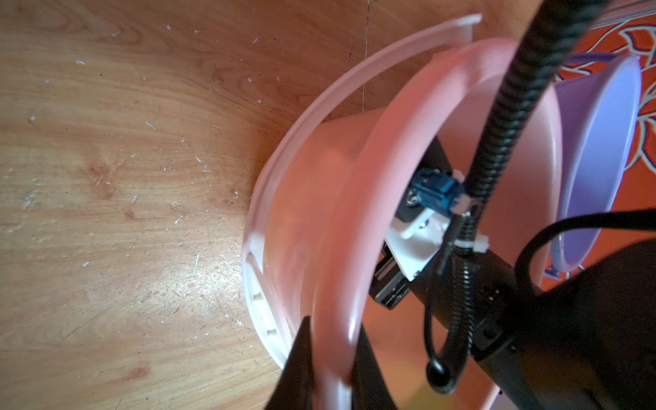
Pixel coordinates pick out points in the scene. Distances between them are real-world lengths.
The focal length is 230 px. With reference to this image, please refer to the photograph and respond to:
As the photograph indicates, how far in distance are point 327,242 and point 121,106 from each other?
0.659 ft

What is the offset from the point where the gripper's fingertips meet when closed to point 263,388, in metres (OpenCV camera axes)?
(-0.086, 0.175, 0.196)

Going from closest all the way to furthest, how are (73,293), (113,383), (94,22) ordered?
(94,22) < (73,293) < (113,383)

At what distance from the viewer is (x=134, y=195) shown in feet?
0.609

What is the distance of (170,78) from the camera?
18.2 cm

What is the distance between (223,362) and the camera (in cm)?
25.6

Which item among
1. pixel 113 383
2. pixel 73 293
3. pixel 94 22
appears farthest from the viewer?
pixel 113 383

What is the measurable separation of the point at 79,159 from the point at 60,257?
0.071 meters

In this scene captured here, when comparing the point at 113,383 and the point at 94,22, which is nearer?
the point at 94,22

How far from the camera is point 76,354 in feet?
0.615

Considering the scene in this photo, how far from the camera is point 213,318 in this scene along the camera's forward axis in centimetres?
24.0

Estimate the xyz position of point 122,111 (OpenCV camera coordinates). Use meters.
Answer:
(-0.156, -0.061, 0.172)

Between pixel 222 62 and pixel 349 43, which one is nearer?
pixel 222 62

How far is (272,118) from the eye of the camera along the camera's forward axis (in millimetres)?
229

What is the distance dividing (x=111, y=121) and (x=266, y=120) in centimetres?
11.6

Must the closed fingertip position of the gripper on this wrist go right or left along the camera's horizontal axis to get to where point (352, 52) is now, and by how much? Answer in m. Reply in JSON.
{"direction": "right", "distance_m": 0.023}

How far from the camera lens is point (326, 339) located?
0.066 m

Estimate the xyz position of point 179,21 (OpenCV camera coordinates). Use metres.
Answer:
(-0.118, -0.129, 0.178)

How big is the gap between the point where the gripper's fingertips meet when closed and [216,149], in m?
0.180

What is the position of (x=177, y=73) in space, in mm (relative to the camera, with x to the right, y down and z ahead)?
(-124, -93, 184)

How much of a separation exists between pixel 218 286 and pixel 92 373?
0.367ft

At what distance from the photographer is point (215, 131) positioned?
0.206m

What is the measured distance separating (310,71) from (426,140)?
0.207m

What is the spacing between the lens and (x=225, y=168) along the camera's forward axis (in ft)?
0.709

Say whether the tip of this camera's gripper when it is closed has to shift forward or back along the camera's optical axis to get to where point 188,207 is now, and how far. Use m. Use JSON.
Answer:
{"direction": "forward", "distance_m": 0.112}

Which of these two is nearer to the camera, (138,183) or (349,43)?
(138,183)

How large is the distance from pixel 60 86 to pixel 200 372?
264 mm
